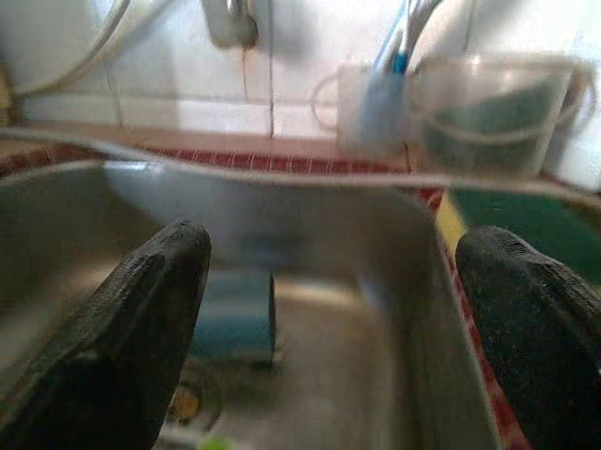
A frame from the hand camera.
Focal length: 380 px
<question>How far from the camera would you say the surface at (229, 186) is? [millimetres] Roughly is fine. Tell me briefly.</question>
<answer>About 367 millimetres from the camera.</answer>
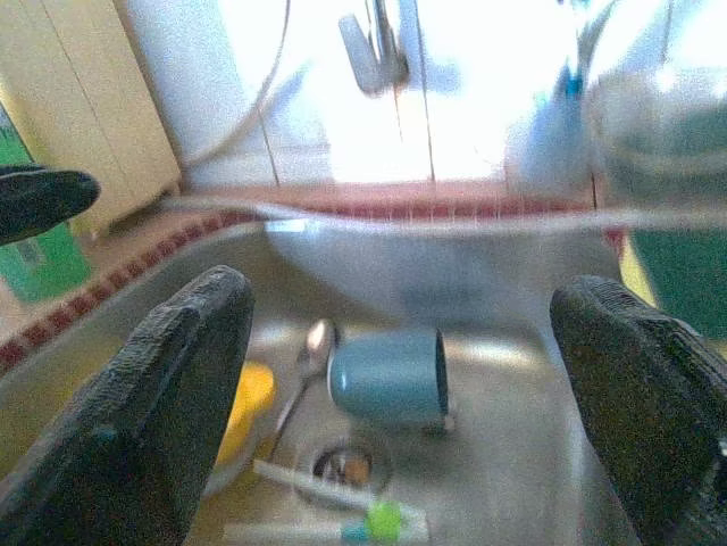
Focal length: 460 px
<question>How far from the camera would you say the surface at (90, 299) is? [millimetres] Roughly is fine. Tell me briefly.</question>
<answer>About 381 millimetres from the camera.</answer>
